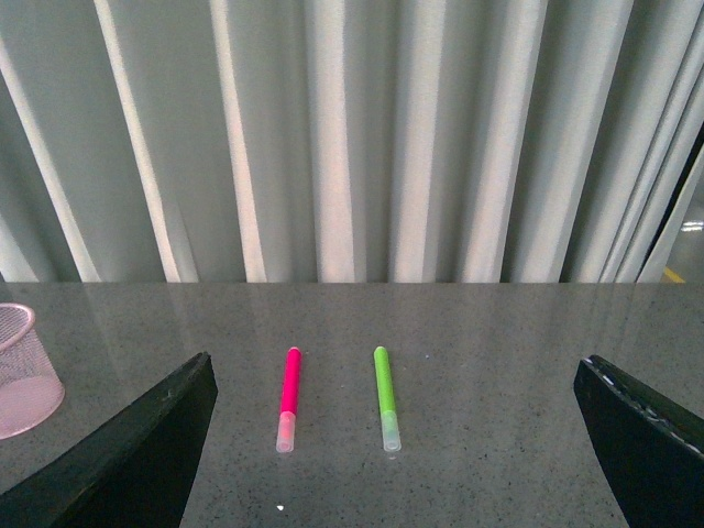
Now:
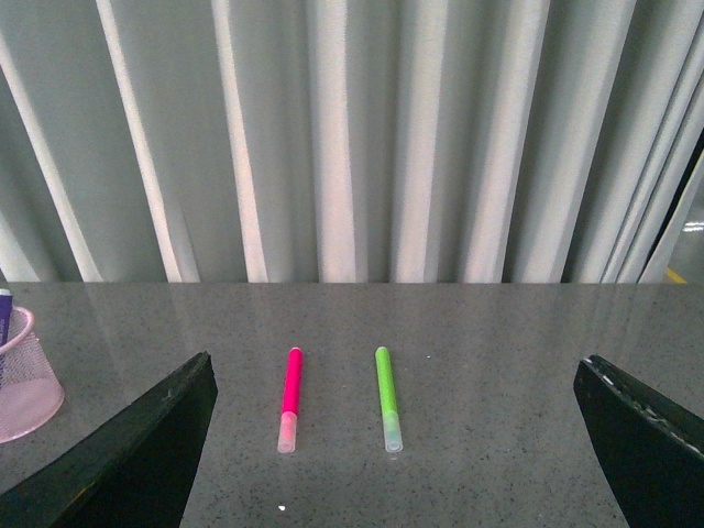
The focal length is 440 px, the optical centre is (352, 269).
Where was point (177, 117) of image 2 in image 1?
[176, 117]
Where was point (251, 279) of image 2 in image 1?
[250, 279]
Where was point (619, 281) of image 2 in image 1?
[618, 280]
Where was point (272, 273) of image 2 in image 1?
[270, 273]
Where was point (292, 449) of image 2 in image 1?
[290, 448]
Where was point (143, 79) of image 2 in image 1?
[141, 79]
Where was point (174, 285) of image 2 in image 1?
[172, 285]
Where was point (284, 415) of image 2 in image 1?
[282, 414]
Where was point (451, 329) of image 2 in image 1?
[449, 329]
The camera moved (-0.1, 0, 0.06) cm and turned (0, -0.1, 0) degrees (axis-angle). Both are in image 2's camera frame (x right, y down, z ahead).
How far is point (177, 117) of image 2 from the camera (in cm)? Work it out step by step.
Same point in image 1: (176, 117)
Lens distortion: small
Corrected for the turn = (176, 117) rotated by (0, 0.1, 0) degrees = (177, 117)
Disparity in x = 177 - 177 = 0 px, too small to triangulate
Estimated depth ~ 56.8 cm
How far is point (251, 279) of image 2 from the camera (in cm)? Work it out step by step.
Same point in image 1: (250, 279)
Lens distortion: small
Corrected for the turn = (250, 279) rotated by (0, 0.1, 0) degrees = (251, 279)
Disparity in x = 251 - 251 = 0 px, too small to triangulate
Estimated depth ~ 68.7 cm
